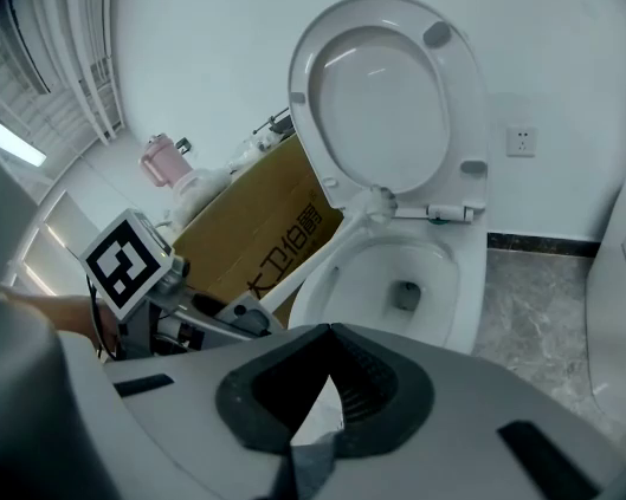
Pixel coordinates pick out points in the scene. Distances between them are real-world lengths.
how far between pixel <266, 194> and pixel <368, 137> -> 28.0cm
Depth to pixel <469, 189>, please. -> 22.6cm
Find the distance between pixel <266, 194> and the camera. -> 44.3cm
In this picture, how far from the camera is pixel <368, 137>? -> 28.8cm
How much further from the lens than pixel <428, 248> is pixel <226, 96>? -> 30.9cm
